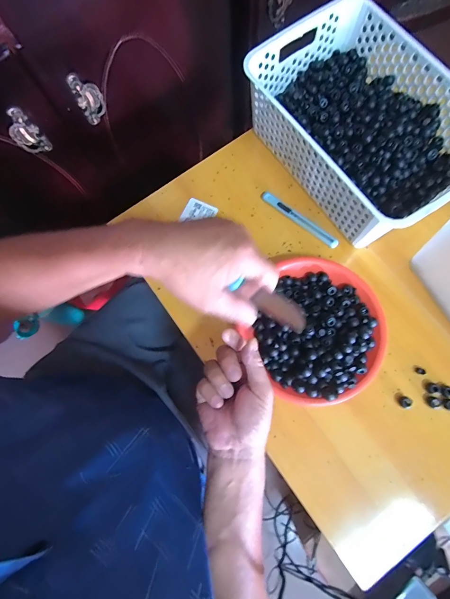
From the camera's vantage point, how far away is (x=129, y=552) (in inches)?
9.26

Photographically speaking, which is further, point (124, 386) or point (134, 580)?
point (124, 386)

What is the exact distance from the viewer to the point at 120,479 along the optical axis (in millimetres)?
281

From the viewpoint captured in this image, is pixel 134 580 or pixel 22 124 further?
pixel 22 124

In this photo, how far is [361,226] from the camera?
41.5 cm

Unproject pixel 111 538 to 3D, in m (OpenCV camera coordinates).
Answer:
(-0.085, 0.178, 0.232)

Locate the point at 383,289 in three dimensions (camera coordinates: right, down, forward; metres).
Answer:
(0.234, -0.014, 0.460)

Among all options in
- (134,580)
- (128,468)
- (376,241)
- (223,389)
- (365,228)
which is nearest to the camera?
(134,580)

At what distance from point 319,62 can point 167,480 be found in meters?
0.621

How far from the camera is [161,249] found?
264mm

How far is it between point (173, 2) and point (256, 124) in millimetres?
232

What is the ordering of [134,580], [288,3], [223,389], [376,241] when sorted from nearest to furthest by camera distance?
1. [134,580]
2. [223,389]
3. [376,241]
4. [288,3]

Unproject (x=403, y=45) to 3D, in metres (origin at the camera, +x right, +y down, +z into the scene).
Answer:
(0.244, -0.347, 0.427)

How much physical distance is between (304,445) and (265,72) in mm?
525

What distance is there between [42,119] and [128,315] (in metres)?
0.344

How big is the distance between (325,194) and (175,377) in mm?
365

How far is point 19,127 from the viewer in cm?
47.9

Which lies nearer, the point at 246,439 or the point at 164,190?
the point at 246,439

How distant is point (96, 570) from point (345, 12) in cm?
68.8

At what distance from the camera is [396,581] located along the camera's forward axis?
1.912 feet

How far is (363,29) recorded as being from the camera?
1.498 ft

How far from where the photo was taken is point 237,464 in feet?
1.048

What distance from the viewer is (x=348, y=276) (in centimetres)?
43.6
